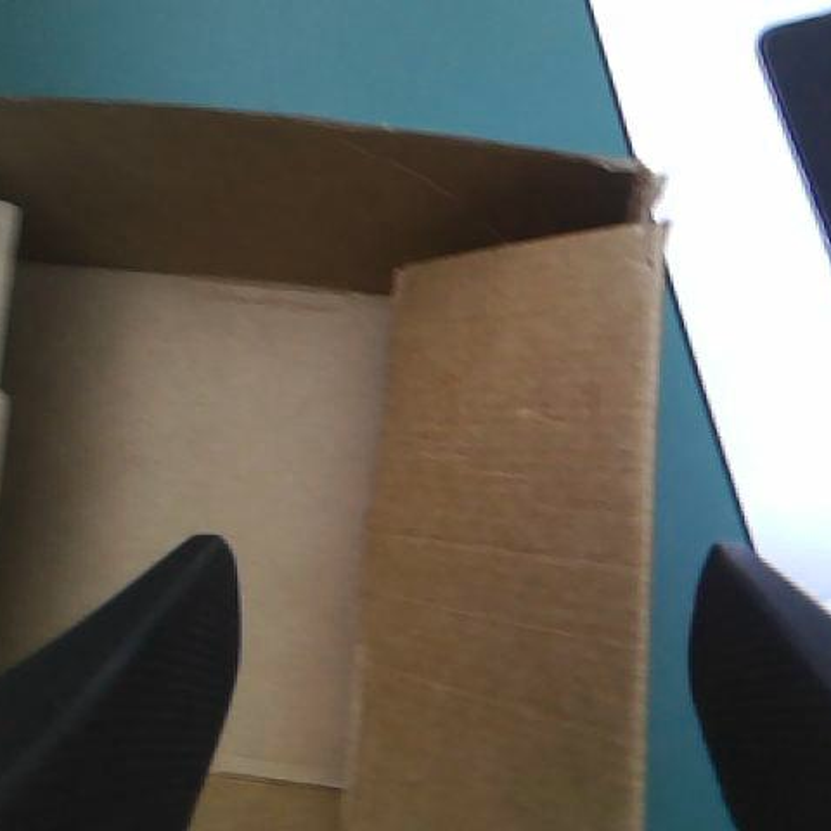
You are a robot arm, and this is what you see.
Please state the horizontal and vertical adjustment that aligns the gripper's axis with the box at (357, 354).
It's 3.9 centimeters left and 3.2 centimeters down.

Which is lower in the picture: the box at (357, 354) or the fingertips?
In the picture, the fingertips appear lower than the box at (357, 354).

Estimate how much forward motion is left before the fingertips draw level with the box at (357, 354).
Around 19.9 centimeters to go.

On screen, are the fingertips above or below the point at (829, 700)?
In the picture, the fingertips are above the point at (829, 700).

